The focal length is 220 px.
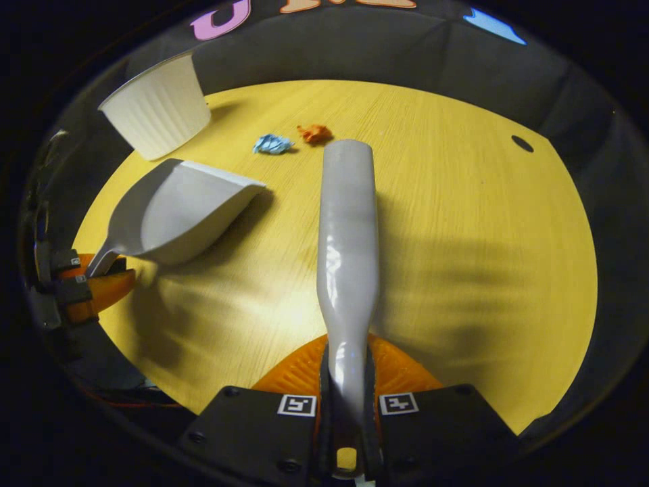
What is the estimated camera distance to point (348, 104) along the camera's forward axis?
300 millimetres

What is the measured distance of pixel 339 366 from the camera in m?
0.089

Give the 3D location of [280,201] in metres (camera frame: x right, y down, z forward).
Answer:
(-0.046, -0.050, 0.225)

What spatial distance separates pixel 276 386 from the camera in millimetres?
78

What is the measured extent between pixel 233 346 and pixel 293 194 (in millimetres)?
180

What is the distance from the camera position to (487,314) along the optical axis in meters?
0.152

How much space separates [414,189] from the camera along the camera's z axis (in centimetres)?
21.1

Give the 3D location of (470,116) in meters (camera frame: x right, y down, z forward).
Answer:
(0.251, -0.271, 0.275)

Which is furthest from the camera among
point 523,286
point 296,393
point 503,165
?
point 503,165

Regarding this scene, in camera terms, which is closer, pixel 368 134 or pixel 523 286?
pixel 523 286

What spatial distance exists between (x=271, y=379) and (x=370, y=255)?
0.277ft

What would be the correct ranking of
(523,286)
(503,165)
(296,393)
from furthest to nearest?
(503,165) > (523,286) > (296,393)

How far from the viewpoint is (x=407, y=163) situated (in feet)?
0.746

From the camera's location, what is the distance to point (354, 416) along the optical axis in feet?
0.239

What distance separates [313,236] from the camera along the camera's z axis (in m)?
0.204

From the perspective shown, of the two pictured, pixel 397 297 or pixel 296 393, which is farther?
pixel 397 297

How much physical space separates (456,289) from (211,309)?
9.05 inches

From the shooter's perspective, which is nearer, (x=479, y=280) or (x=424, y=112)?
(x=479, y=280)

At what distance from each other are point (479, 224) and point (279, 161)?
237mm

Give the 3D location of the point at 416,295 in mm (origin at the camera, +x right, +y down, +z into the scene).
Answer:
(76, 48, 170)

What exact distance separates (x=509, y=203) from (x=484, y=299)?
141mm

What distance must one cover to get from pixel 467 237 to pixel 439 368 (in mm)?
140

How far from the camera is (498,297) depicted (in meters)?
0.155
